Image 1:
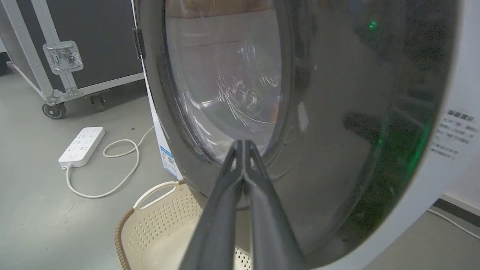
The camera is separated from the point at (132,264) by 36 centimetres.
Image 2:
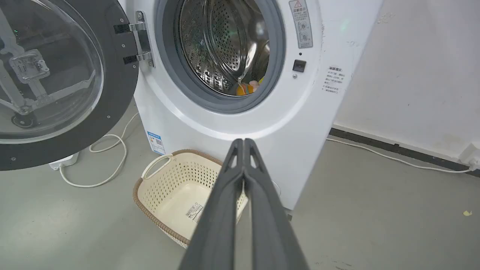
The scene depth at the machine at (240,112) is 49 centimetres.
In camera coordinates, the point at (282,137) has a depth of 45 centimetres.
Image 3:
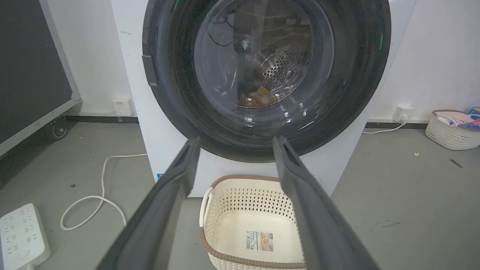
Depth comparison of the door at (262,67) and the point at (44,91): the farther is the point at (44,91).
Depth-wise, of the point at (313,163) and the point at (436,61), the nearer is the point at (313,163).
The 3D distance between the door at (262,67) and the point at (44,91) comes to 102 centimetres.
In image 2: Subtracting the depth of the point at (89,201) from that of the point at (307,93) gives -25 centimetres.
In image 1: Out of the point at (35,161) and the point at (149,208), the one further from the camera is the point at (35,161).
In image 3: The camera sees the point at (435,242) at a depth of 54 centimetres.
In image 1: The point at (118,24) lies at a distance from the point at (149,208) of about 93 centimetres.
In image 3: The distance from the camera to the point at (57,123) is 91 centimetres.
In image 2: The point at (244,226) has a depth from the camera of 56 centimetres.
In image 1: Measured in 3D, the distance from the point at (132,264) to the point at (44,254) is 32 centimetres.
